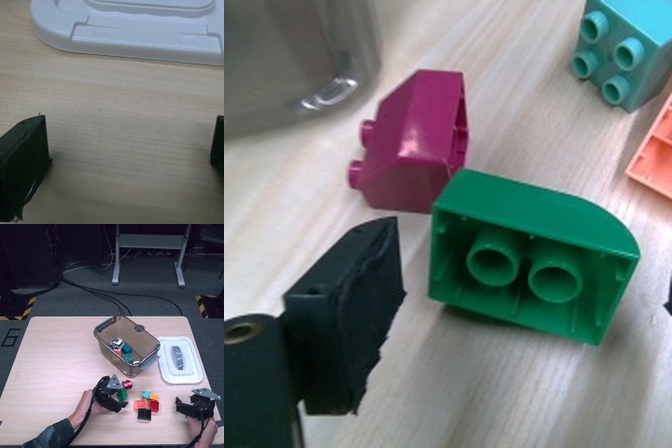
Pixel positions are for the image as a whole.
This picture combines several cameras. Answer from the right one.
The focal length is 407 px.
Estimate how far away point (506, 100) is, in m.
0.153
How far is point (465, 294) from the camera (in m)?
0.092
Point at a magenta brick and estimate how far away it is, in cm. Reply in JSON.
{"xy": [415, 141], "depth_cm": 11.2}
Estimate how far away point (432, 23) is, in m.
0.170
